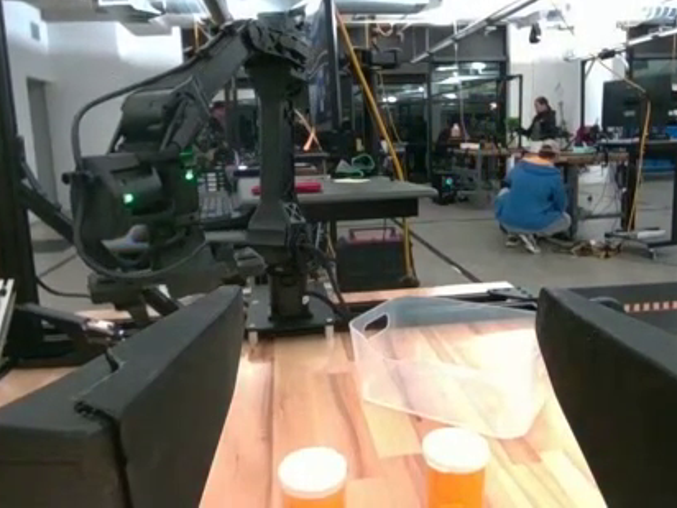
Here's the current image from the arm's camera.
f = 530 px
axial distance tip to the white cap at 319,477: 6.6 inches
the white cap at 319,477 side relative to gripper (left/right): Left
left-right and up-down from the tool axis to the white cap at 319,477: Left: 1.2 inches / down: 8.9 inches
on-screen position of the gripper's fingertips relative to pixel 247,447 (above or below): Above
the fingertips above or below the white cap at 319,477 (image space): Above
